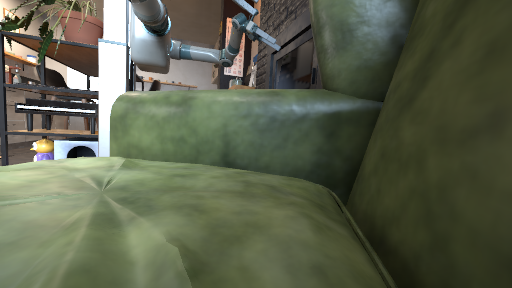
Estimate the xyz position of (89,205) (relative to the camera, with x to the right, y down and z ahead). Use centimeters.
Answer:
(-14.2, 5.2, 17.9)

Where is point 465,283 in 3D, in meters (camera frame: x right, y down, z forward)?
(0.130, 0.087, 0.131)

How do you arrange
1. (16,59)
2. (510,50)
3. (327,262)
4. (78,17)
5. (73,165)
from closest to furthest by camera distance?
(327,262)
(510,50)
(73,165)
(78,17)
(16,59)

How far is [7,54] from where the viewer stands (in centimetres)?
330.0

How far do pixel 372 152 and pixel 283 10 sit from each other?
1.251m

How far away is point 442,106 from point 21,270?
1.089 feet

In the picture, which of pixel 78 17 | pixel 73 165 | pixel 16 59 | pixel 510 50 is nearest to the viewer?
pixel 510 50

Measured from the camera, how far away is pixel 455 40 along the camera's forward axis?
0.219m

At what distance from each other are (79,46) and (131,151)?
1.399 m

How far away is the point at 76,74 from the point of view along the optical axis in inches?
163.08

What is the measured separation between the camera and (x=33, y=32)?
412.5 centimetres

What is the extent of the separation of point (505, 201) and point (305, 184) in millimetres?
222

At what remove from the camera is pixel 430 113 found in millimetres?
221

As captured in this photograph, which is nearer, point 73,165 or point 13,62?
point 73,165

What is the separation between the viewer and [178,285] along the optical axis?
0.326 feet

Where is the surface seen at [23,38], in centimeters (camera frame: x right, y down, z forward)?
(-145.0, -65.8, 130.8)

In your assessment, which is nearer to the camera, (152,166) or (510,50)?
(510,50)

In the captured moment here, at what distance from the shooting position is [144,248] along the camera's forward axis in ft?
0.432

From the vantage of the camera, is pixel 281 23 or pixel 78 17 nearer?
pixel 281 23

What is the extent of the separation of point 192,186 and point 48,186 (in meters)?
0.139

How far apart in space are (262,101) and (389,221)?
0.297m

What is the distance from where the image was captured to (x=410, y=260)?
18.2cm

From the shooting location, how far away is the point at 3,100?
1269mm
